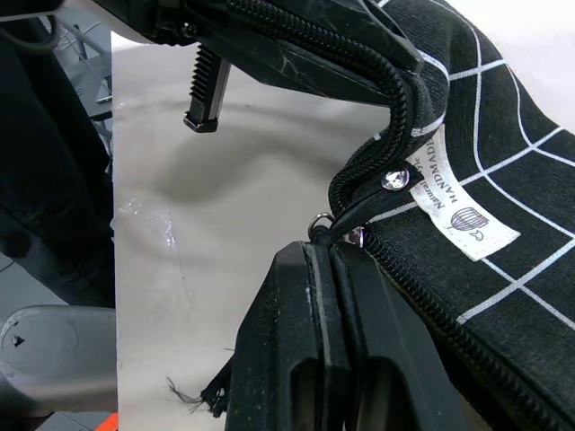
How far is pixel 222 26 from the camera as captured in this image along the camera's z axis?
9.6 cm

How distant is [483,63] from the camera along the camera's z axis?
13.5 centimetres

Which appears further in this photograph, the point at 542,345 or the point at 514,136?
the point at 514,136

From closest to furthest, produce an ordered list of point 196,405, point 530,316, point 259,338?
point 259,338, point 530,316, point 196,405

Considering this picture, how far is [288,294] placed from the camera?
6.7 centimetres

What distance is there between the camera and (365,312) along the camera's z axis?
0.062m

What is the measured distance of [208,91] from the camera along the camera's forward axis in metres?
0.145

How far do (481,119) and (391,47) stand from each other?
65 millimetres

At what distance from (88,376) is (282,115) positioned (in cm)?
25.5

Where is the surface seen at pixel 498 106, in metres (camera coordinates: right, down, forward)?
(0.080, -0.040, 0.129)

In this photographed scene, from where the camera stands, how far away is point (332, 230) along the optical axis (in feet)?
0.311

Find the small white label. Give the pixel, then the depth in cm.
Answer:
(453, 208), 10.5 cm

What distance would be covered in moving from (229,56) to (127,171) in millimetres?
115

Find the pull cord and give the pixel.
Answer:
[360,205]

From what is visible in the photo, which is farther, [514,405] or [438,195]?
[438,195]

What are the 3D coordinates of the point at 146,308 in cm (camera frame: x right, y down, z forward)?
(-5.4, 3.7, 14.1)

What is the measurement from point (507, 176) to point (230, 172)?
0.118 metres

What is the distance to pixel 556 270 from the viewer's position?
0.092m

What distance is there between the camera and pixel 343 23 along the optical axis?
82 mm
